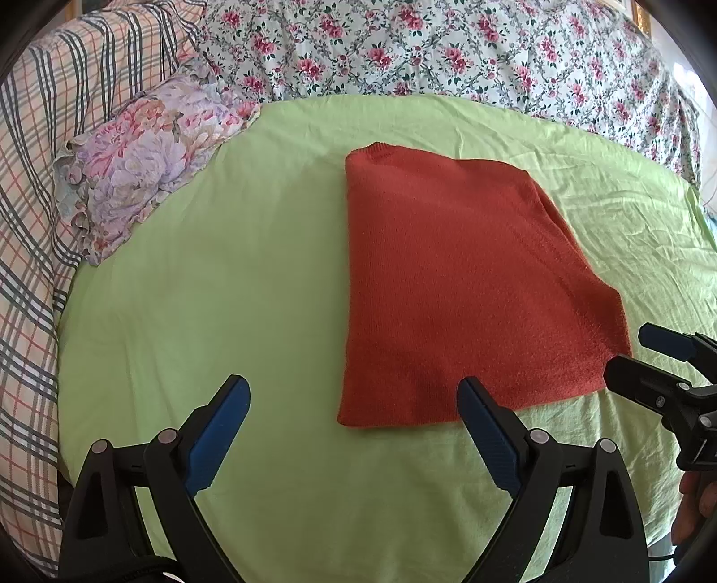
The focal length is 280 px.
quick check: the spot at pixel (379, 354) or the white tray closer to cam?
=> I don't see the white tray anywhere in the frame.
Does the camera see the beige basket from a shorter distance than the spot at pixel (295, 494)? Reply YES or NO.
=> I'd need a view that shows the beige basket, and this one doesn't.
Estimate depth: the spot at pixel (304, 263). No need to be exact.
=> 26 cm
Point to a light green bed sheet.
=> (215, 314)
